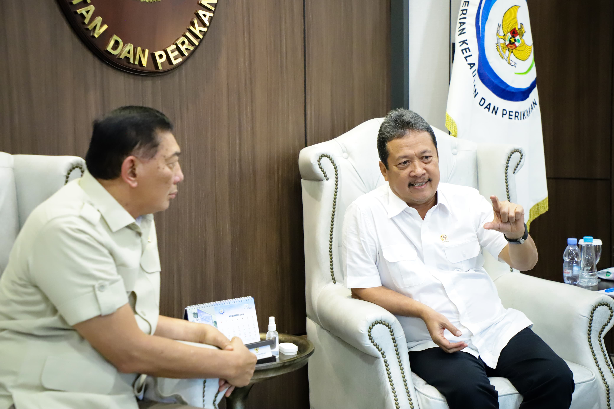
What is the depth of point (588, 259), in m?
2.586
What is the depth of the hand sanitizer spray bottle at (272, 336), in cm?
199.5
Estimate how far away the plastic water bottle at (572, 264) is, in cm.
276.6
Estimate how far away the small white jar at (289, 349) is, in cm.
191.8
